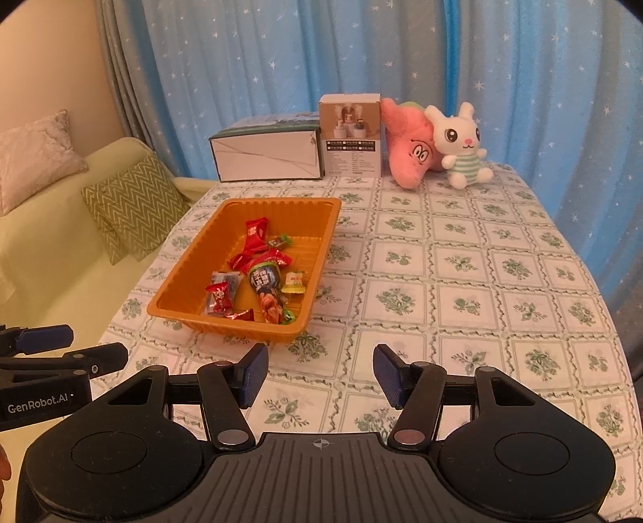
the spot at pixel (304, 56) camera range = 78.3 cm
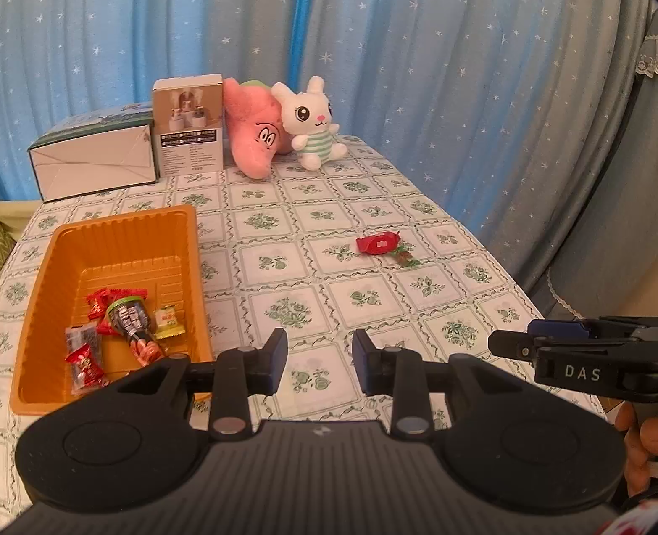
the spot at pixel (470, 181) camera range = 103.6 cm
